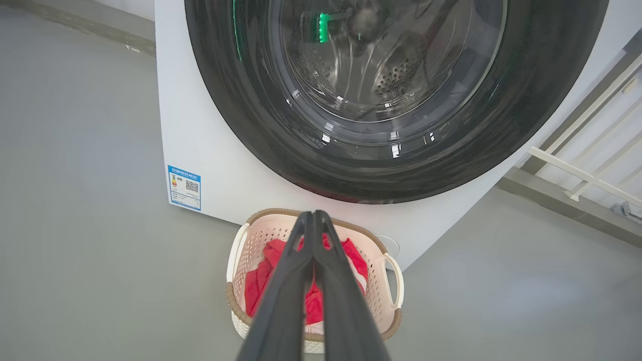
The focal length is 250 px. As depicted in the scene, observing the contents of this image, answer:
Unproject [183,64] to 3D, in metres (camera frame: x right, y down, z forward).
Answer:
(-0.181, -0.146, 0.322)

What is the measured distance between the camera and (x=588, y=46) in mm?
241

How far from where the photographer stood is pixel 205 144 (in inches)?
15.82

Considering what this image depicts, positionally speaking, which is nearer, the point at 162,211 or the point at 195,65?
the point at 195,65

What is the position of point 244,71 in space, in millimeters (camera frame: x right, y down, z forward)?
(-95, -130, 309)

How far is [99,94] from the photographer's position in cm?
65.2

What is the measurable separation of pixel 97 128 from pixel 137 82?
0.228 metres

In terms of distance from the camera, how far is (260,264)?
471 millimetres

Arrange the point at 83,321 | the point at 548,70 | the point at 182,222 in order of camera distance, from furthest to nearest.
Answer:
the point at 182,222
the point at 83,321
the point at 548,70

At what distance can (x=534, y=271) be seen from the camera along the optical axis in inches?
30.19

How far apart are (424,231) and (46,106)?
3.059 ft

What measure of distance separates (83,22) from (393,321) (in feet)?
4.144

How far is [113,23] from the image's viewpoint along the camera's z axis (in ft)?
2.686

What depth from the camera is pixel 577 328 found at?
62.9 centimetres

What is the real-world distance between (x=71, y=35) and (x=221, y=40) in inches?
36.29

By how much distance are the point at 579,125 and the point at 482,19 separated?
1.304m

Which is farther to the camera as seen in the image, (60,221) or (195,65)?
(60,221)

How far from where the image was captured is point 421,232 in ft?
1.593

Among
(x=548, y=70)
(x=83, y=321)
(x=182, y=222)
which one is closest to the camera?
(x=548, y=70)

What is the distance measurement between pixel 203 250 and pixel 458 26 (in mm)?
547

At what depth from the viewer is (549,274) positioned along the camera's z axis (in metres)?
0.780

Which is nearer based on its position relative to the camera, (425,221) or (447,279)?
(425,221)

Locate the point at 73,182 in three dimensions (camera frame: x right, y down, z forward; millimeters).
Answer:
(-505, 17, 482)
